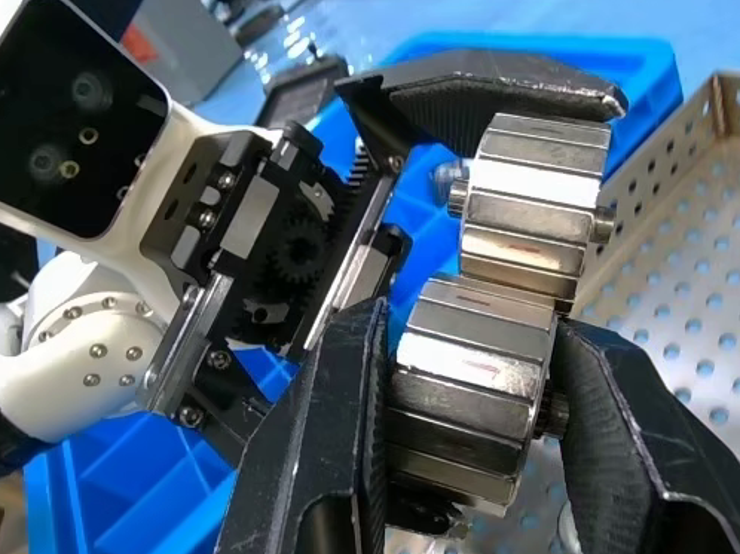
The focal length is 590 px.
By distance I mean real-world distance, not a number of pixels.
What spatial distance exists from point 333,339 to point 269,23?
36.69 inches

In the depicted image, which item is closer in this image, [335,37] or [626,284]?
[626,284]

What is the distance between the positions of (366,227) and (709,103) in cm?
21.6

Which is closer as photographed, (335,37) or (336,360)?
(336,360)

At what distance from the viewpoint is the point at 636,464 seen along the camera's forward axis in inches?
2.44

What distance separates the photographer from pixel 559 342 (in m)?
0.093

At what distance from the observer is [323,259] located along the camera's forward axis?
153 mm

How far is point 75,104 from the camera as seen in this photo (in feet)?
0.401

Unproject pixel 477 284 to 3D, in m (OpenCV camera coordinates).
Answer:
(0.018, 0.001, 0.094)

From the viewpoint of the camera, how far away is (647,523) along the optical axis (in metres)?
0.060

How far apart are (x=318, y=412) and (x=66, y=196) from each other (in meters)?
0.089

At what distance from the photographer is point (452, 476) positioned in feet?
0.278

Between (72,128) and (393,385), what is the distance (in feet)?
0.291

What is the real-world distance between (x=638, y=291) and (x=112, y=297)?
20.6 cm

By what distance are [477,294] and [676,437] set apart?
0.036 meters

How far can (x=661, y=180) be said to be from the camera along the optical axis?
0.887 feet

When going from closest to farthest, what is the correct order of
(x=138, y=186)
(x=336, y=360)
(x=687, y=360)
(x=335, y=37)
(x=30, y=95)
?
(x=336, y=360), (x=30, y=95), (x=138, y=186), (x=687, y=360), (x=335, y=37)

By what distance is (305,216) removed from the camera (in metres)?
0.148

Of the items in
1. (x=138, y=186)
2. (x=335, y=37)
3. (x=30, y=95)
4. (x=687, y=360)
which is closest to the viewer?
(x=30, y=95)

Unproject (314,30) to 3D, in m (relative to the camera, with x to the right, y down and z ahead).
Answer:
(-0.072, -0.327, 0.774)

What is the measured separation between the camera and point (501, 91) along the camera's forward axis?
0.111 meters

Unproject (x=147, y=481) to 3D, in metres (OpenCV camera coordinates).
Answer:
(-0.111, 0.104, 0.302)

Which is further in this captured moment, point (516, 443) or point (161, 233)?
point (161, 233)
